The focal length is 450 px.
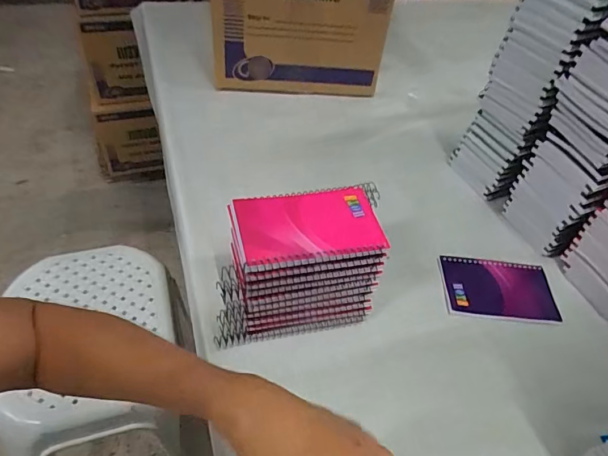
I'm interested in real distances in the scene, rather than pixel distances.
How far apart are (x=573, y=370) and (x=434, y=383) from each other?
0.154 meters

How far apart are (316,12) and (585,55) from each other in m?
0.395

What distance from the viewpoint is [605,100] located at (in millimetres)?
457

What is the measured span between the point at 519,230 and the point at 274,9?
0.485 m

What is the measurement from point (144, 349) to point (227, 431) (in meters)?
0.093

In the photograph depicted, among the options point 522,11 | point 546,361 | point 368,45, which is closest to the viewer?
point 546,361

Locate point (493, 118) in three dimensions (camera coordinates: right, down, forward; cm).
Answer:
(26.6, -15.4, 62.8)

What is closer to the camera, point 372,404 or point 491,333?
point 372,404

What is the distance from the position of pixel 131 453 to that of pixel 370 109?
1010mm

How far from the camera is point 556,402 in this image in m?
0.436

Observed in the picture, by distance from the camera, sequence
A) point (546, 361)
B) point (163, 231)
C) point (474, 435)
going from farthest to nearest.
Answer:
point (163, 231) → point (546, 361) → point (474, 435)

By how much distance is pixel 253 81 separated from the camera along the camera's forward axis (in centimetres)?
76.4

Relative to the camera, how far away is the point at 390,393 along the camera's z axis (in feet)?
1.402

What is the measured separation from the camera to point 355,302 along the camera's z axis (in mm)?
452

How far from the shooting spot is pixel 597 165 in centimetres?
48.9

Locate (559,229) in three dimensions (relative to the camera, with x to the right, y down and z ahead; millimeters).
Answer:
(319, 2, 555)

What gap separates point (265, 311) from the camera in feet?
1.384

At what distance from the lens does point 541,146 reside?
54.5cm

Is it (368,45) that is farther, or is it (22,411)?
(368,45)

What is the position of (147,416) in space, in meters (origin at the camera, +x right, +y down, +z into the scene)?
(-0.232, 0.279, 0.664)

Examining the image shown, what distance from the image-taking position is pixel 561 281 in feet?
1.859

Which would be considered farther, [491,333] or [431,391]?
[491,333]

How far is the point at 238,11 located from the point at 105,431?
65.1 centimetres
